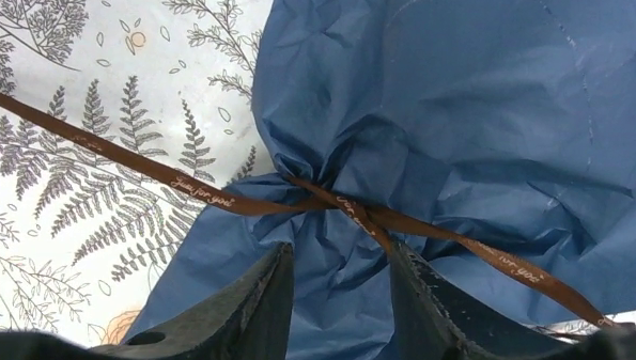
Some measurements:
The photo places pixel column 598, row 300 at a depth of eighteen centimetres.
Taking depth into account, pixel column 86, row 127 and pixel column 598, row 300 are twenty-five centimetres apart.
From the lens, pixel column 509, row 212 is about nineteen centimetres away.
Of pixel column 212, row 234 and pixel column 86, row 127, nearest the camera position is pixel column 212, row 234.
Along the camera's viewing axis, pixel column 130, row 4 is twenty-four centimetres out.
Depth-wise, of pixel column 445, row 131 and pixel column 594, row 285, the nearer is pixel column 445, row 131.
